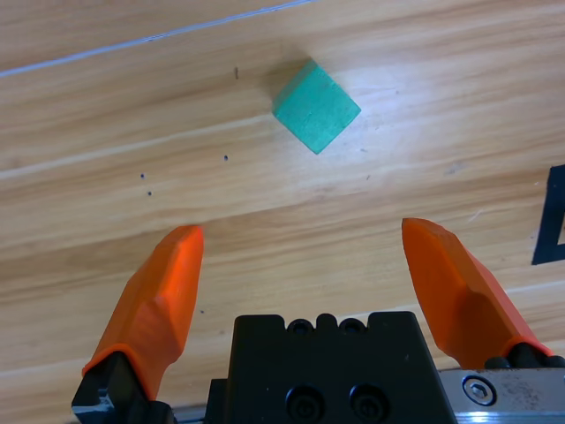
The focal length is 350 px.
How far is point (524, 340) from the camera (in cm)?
8.2
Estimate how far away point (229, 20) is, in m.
0.225
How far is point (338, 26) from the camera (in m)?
0.228
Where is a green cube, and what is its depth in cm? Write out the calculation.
Pixel: (312, 106)
Edges: (291, 131), (337, 84)
Size in the image = √((337 − 291)² + (131 − 84)²) = 66 px
True size ≈ 3.9 cm
Depth = focal length × true size ÷ size in the image = 350 × 3.9 ÷ 66 = 20.7 cm
